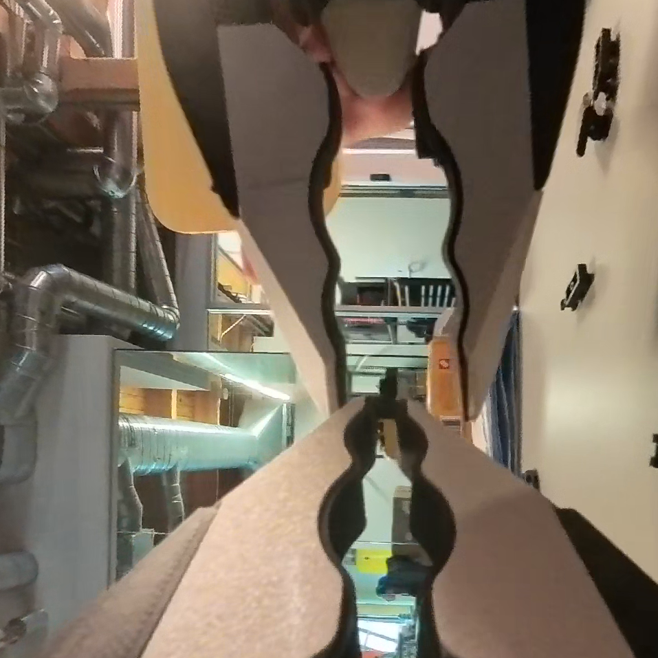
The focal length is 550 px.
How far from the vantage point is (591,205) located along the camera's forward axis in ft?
0.70

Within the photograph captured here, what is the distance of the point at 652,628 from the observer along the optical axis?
0.06 metres

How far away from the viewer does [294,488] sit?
3.85 inches

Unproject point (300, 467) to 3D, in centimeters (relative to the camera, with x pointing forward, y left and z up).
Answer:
(10.4, 0.5, -2.8)

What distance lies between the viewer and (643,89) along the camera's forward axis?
171 mm

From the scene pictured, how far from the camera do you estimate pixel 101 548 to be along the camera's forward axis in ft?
9.54

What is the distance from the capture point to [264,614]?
0.07m

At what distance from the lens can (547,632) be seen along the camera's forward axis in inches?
2.48

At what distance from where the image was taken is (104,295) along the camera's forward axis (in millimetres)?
3368

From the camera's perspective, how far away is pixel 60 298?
3109mm
